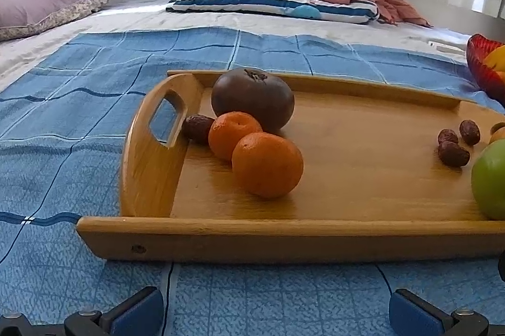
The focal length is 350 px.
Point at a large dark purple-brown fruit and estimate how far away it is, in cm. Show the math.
Location: (252, 99)
Edges: (213, 85), (293, 110)
Size in pixels = √((293 − 213)² + (110 − 85)²) = 84 px
Physical size ≈ 6.6 cm
Distance = focal length × physical size ÷ size in pixels = 350 × 6.6 ÷ 84 = 27.5 cm
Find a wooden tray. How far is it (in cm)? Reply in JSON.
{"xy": [327, 235], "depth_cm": 16.9}
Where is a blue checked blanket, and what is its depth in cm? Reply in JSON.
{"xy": [280, 324], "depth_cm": 15.1}
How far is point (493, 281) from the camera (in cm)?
17.9
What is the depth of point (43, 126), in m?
0.281
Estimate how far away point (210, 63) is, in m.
0.421
